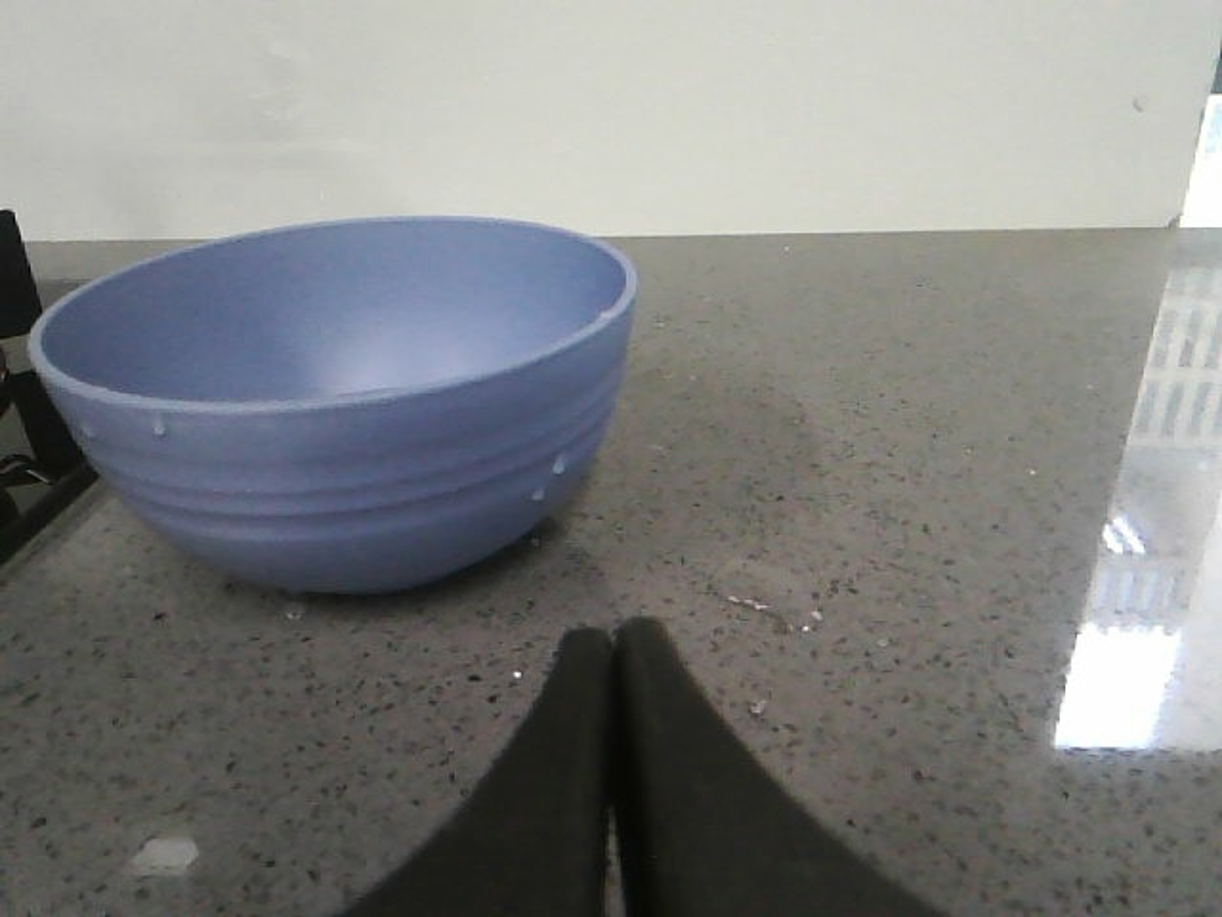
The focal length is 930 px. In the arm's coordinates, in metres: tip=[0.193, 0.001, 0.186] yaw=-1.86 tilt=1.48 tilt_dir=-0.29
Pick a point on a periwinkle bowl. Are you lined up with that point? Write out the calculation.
Periwinkle bowl: pixel (350, 405)
Spot straight below the gripper: below the image
Offset right in the image ≈ -0.050 m
Offset up in the image ≈ 0.072 m
Image right, in the arm's axes = (cos(yaw), sin(yaw)) = (cos(-1.86), sin(-1.86)) = (-0.285, -0.958)
Image up, in the arm's axes = (-sin(yaw), cos(yaw)) = (0.958, -0.285)
Move = offset right * image right + offset up * image up = -0.050 * (-0.285, -0.958) + 0.072 * (0.958, -0.285) = (0.083, 0.027) m
Target = tip + move = (0.193, 0.001) + (0.083, 0.027) = (0.276, 0.028) m
Length of the move = sqrt(0.083^2 + 0.027^2) = 0.087 m
Lined up (within 0.02 m)? 0.087 >= 0.02, so no
